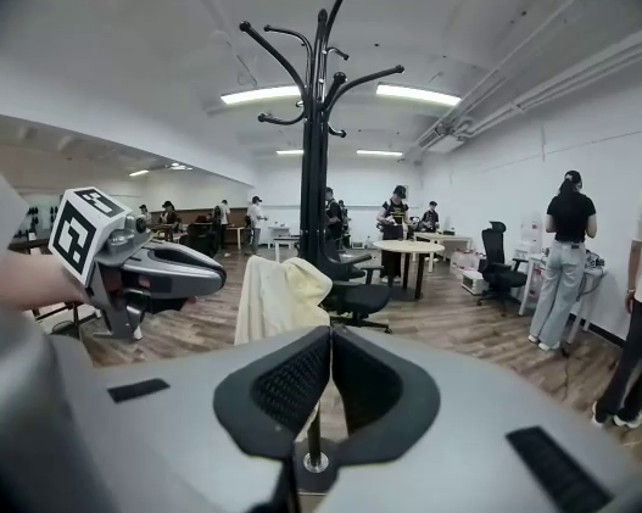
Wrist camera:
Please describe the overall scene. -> The scene is a spacious indoor room with white walls, a wood-look floor and bright ceiling lights. A black coat rack stands in front of the gripper's dark jaws, with a pale cream cloth beside it, and another hand-held device bearing a black-and-white marker cube appears on the left. Several people are standing in the background among tables and black office chairs.
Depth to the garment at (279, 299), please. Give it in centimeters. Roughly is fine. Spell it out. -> Thirty-four centimetres.
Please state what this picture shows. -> The picture shows a gripper in front of a black coat rack in a large room where several people are standing near tables and equipment.
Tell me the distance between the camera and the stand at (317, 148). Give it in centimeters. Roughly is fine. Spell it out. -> Thirty-five centimetres.
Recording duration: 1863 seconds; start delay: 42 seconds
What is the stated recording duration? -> The stated recording duration is 1863 seconds.
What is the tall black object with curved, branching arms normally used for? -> It is normally used for hanging coats, hats and other garments.
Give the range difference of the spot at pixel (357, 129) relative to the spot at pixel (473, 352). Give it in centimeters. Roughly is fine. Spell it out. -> Two hundred seventy-four centimetres.
